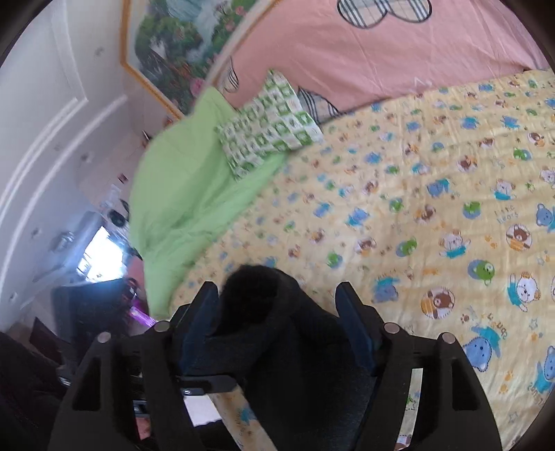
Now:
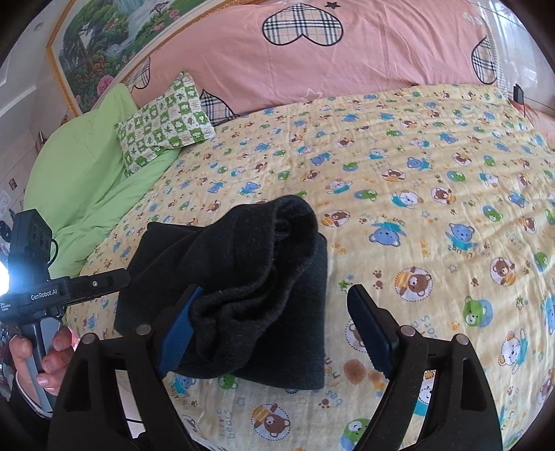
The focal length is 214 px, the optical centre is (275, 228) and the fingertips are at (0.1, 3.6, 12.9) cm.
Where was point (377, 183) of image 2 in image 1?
[499, 250]
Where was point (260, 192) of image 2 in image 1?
[368, 226]
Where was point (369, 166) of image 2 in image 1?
[494, 213]
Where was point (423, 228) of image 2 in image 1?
[521, 347]
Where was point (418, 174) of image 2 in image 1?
[546, 240]
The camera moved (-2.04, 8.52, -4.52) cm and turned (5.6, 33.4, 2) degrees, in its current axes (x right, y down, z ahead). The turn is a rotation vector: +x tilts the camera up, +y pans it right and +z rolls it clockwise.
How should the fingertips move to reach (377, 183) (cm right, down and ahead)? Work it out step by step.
In image 1: (499, 250)
Lens distortion: too large to triangulate
Depth ≈ 24.0 cm
Right of the camera ≈ 12.7 cm
Down from the camera ≈ -5.7 cm
From the fingertips = (right, down, depth) - fingertips = (12.7, -5.7, 24.0) - (0.1, 3.6, 12.9) = (12.6, -9.3, 11.1) cm
Between the fingers? no
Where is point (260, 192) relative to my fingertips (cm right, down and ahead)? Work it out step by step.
In image 1: (368, 226)
Lens distortion: small
Corrected for the turn = (368, 226) rotated by (-5.6, -33.4, -2) degrees = (238, 246)
Disparity in y = 246 - 192 = 54 px
Pixels from centre = 246 - 228 = 18 px
Depth = (focal length * move down - pixels from centre * move ahead) / disparity = (214 * 8.52 - 18 * (-4.52)) / 54 = (1823.28 - (-81.36)) / 54 = 1904.64 / 54 = 35.3 cm
Right of the camera ≈ -2.5 cm
Down from the camera ≈ -6.1 cm
From the fingertips = (right, down, depth) - fingertips = (-2.5, -6.1, 35.3) - (0.1, 3.6, 12.9) = (-2.6, -9.7, 22.4) cm
Between the fingers? no
